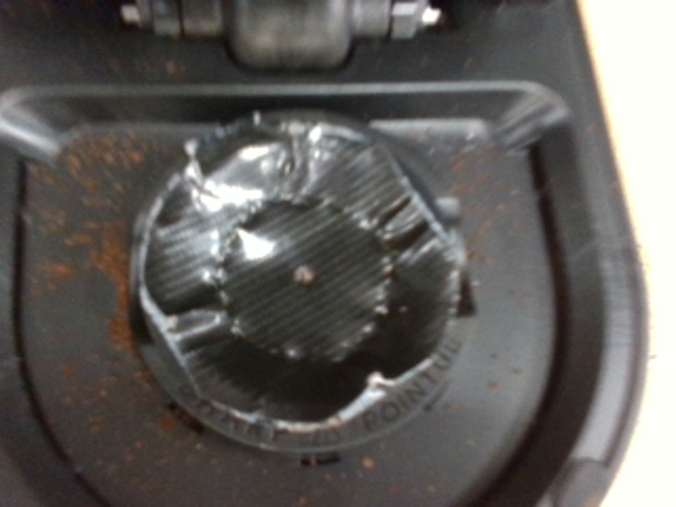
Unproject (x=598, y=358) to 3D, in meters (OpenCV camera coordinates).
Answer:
(0.043, 0.018, 0.111)

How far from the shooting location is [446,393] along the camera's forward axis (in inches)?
4.44

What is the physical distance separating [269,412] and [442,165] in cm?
5.9

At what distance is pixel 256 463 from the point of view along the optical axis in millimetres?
104

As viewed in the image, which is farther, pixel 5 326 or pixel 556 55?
pixel 556 55

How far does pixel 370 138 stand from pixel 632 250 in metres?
0.051

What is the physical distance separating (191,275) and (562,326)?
0.217 ft

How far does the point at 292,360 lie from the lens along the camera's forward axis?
10.5 centimetres

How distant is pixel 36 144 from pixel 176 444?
57mm

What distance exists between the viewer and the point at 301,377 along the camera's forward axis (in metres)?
0.104

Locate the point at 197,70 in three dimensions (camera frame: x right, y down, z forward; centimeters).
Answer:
(-2.7, -3.2, 11.4)

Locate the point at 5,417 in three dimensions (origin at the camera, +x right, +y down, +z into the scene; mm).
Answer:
(-50, 24, 95)

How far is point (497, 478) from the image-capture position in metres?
0.108

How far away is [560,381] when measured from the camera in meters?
0.114

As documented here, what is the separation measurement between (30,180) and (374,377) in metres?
0.068

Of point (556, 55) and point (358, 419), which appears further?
point (556, 55)

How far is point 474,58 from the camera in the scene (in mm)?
124

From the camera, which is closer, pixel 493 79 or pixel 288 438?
pixel 288 438

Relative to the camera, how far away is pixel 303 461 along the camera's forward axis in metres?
0.106

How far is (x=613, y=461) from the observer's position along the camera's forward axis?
10.4cm

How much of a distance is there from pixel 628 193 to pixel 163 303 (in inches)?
3.34
